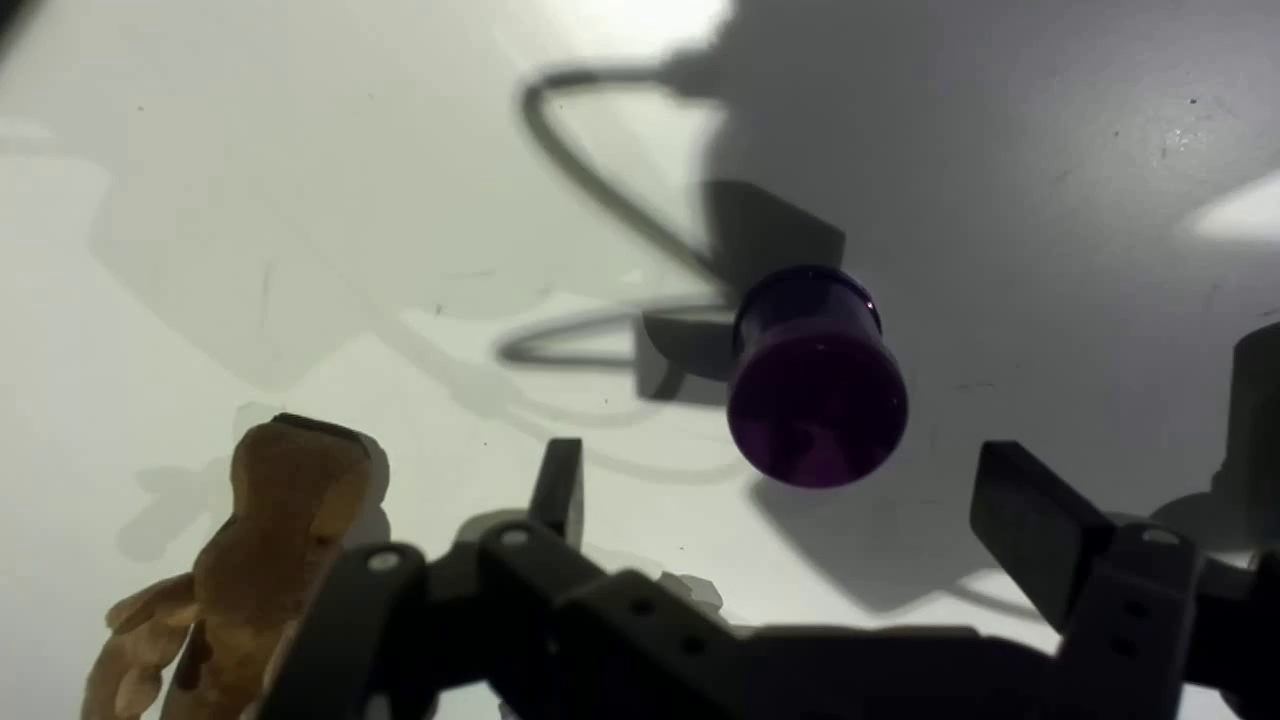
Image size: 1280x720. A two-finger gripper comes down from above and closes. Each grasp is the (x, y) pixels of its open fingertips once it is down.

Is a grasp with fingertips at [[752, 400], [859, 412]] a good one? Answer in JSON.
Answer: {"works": false, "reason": "too_narrow"}

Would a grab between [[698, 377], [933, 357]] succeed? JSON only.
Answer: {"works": true}

